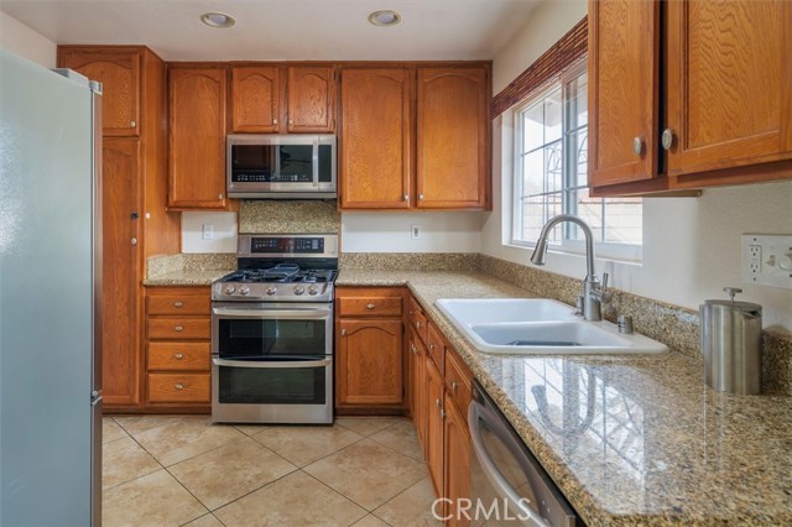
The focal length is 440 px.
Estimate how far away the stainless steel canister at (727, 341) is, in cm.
89.3
